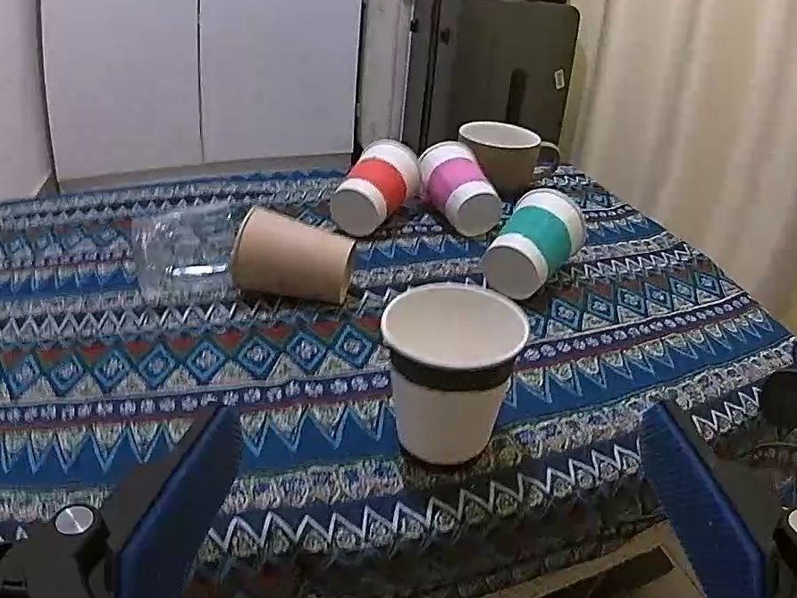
(1) After releasing the brown cup at column 280, row 256, which way in the camera image should the wrist move to get to the white cup at column 453, row 338, right or left?
Solution: Right
(2) If the brown cup at column 280, row 256 and the white cup at column 453, row 338 got mixed up and traded places, where would the white cup at column 453, row 338 sit relative to the brown cup at column 280, row 256 afterward, left or right?
Solution: Left
